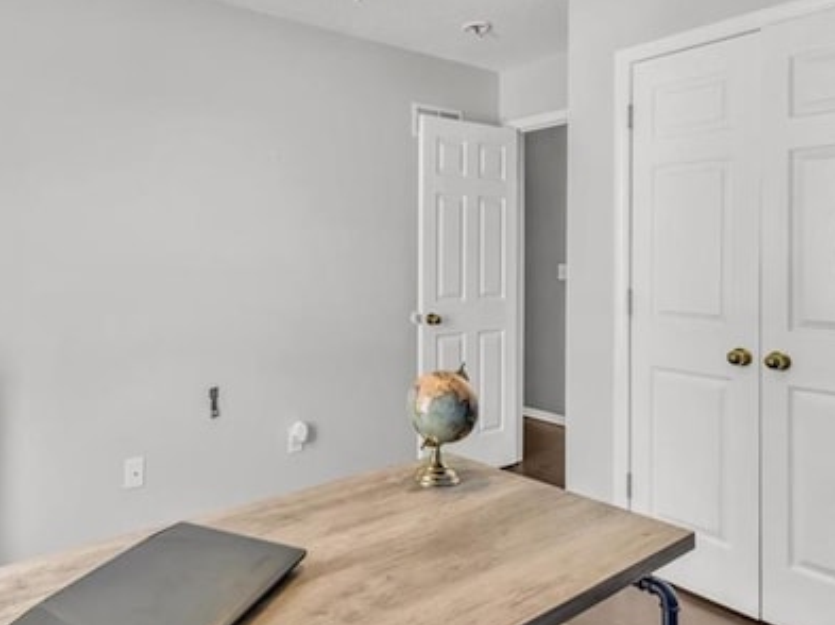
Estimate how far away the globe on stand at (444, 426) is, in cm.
145.5
